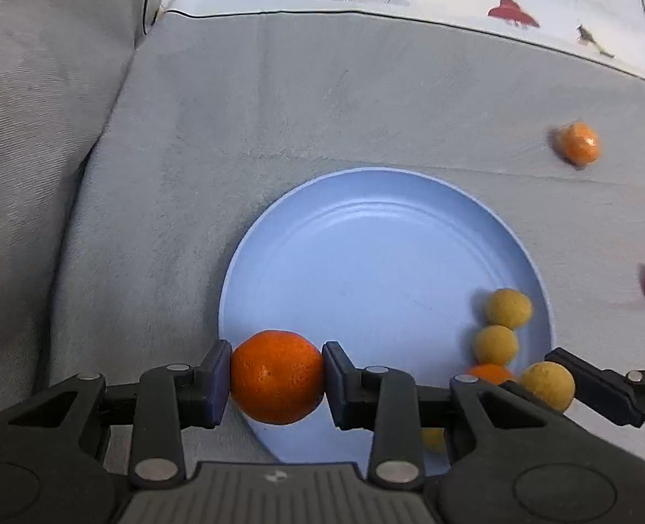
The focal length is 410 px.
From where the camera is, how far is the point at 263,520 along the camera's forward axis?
50 millimetres

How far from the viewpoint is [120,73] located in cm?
26.3

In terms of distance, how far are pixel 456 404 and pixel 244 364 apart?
0.069 m

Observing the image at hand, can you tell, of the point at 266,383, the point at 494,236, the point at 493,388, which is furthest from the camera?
the point at 494,236

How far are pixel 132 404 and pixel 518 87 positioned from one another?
42.8 cm

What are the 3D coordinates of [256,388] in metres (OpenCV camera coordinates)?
(-0.020, 0.040, 0.125)

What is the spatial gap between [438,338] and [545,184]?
0.181 m

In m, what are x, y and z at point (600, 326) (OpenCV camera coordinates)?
(0.210, 0.049, 0.255)

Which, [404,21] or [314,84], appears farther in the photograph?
[404,21]

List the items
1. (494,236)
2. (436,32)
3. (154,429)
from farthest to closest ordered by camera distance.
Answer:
(436,32) → (494,236) → (154,429)

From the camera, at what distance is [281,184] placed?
27.4 centimetres

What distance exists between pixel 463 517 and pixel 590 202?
1.148 ft

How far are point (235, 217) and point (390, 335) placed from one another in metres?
0.121

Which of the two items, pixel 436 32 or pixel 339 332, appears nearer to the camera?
pixel 339 332

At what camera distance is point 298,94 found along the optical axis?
0.318 m

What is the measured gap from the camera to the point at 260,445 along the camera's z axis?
198 millimetres

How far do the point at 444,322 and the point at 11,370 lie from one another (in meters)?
0.237

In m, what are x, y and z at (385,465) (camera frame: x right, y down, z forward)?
(0.011, 0.035, 0.063)

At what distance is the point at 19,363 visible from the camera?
0.507 feet

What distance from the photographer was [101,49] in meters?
0.229

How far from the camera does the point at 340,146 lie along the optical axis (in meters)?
0.297

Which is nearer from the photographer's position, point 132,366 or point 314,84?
point 132,366

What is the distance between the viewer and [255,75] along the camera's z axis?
322 millimetres
